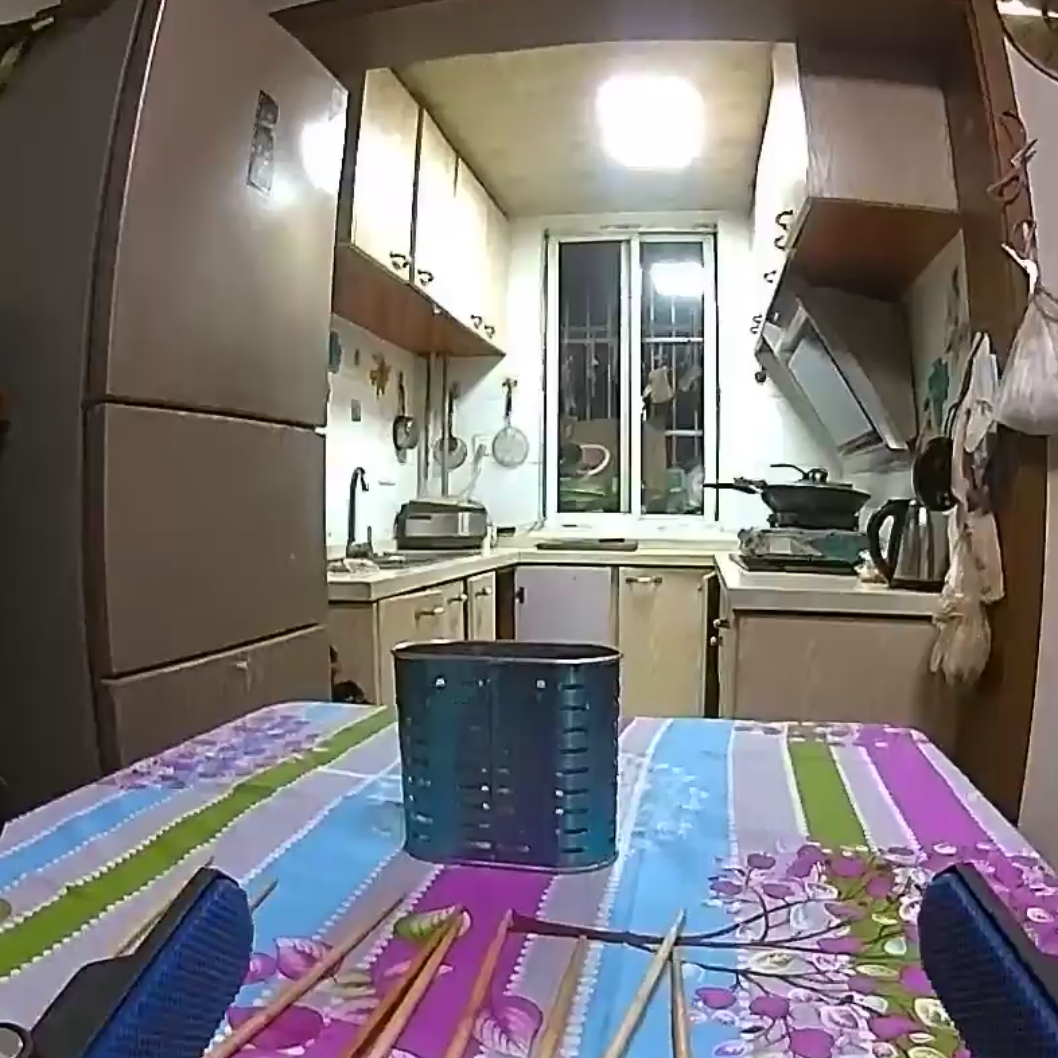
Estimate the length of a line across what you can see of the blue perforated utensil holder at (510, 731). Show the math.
Physical span ≈ 14.1 cm
Edge pixels: (401, 753), (616, 756)
Apparent span = sqrt((616 - 401)^2 + (756 - 753)^2) = 215 px
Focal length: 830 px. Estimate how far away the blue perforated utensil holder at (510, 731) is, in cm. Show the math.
Distance = focal length * physical span / apparent span = 830 * 14.1 / 215 = 54.4 cm
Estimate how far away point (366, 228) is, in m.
2.009
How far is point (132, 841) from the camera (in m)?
0.532
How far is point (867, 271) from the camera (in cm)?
205.6
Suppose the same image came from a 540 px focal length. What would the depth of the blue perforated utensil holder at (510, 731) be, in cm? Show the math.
Distance = focal length * physical span / apparent span = 540 * 14.1 / 215 = 35.4 cm
